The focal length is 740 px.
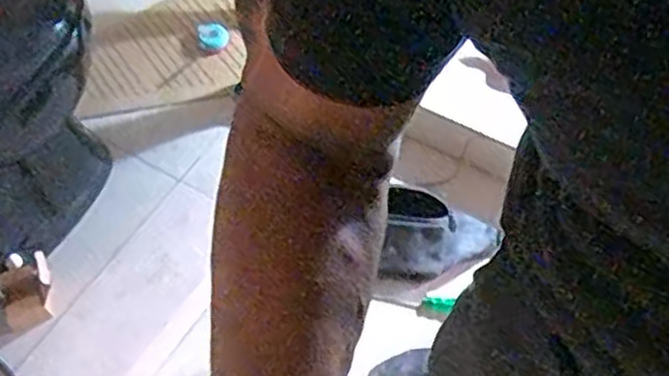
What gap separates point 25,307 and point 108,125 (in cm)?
39.6

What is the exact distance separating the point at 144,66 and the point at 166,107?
15.2 cm

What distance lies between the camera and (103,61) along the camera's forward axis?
160.9 centimetres

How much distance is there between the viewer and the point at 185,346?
1.382 m

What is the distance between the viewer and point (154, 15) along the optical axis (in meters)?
1.731

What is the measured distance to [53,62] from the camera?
1.186 m

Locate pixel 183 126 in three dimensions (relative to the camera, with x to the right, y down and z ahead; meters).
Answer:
(-0.327, -0.132, 1.598)

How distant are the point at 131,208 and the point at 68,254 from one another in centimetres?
14.4

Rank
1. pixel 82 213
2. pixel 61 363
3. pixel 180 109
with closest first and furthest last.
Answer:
pixel 61 363
pixel 82 213
pixel 180 109

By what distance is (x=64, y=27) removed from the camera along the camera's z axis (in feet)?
3.904

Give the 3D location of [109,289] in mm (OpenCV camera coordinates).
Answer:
(-415, 186, 1349)

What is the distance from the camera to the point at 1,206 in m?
1.234

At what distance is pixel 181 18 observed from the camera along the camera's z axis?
5.764ft

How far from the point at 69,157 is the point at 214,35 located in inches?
19.19

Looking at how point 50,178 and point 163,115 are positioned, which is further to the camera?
point 163,115

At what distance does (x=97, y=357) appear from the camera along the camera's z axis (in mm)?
1301

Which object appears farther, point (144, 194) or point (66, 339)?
point (144, 194)

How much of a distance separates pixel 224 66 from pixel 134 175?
0.353m

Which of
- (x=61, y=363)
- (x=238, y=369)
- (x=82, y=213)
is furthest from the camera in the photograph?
(x=82, y=213)

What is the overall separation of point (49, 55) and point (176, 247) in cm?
43.1

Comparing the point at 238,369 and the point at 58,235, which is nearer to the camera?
the point at 238,369

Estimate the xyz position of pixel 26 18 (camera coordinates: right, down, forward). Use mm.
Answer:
(-484, -265, 1159)

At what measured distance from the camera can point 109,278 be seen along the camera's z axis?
1355mm
